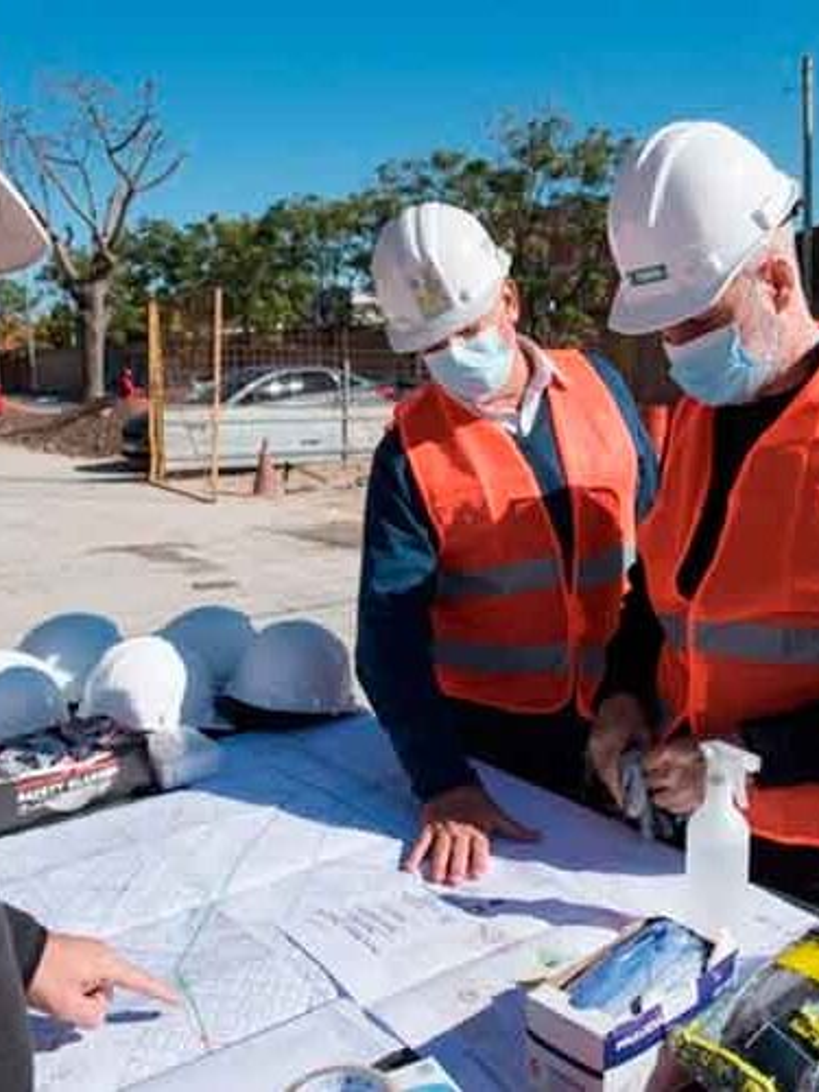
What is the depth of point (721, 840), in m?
1.57
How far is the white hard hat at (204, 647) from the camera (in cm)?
273.0
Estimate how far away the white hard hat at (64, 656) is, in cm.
273.0
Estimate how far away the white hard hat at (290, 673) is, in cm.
251.6
